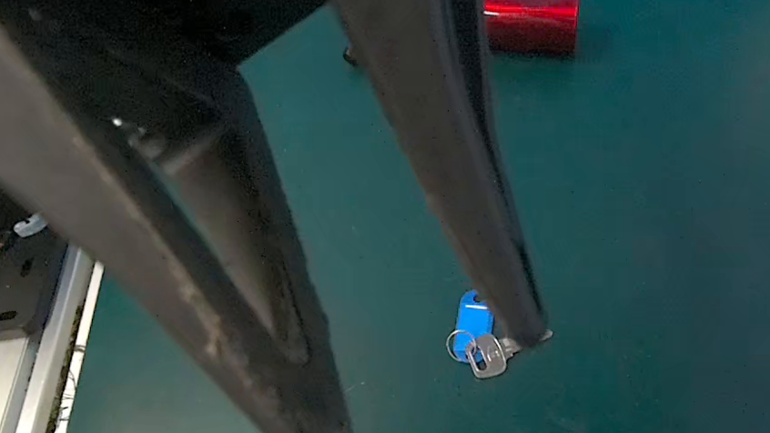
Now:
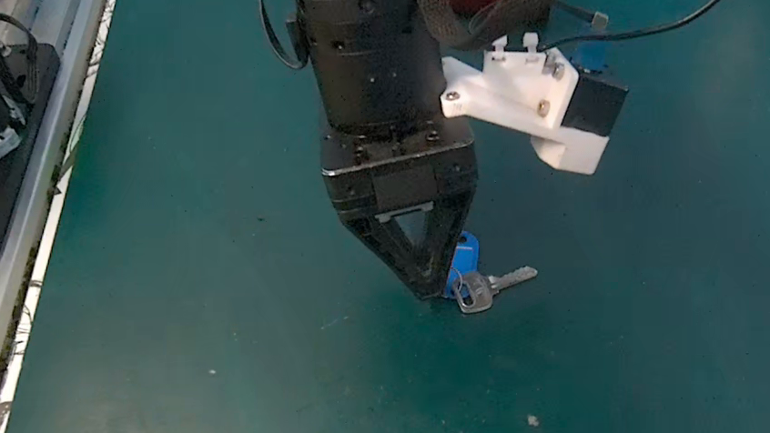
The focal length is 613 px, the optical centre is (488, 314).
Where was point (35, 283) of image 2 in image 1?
[78, 348]
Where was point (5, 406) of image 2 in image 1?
out of view
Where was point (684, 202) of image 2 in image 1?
[709, 252]
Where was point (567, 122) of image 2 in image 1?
moved
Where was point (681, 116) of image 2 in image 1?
[710, 154]
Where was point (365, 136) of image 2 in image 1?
moved
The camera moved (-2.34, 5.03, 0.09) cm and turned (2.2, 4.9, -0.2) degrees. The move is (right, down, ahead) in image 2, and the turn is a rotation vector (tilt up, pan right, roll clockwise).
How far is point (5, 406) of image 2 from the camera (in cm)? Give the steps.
In image 1: out of view, so can't triangulate
Depth ≈ 31.5 cm
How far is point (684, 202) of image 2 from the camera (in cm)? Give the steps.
In image 1: (709, 252)
Lens distortion: small, but non-square pixels can throw off triangulation
Depth ≈ 42.6 cm
